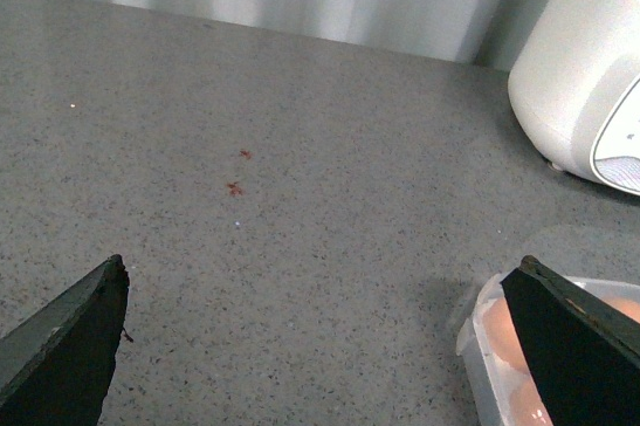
The white kitchen appliance: how far in front of the fingers, along the direction the hand points in cm?
Answer: The axial distance from the jaws to the white kitchen appliance is 30.7cm.
Say whether the arm needs to shift left or right to align with the white kitchen appliance.
Answer: The white kitchen appliance is positioned to the gripper's right.
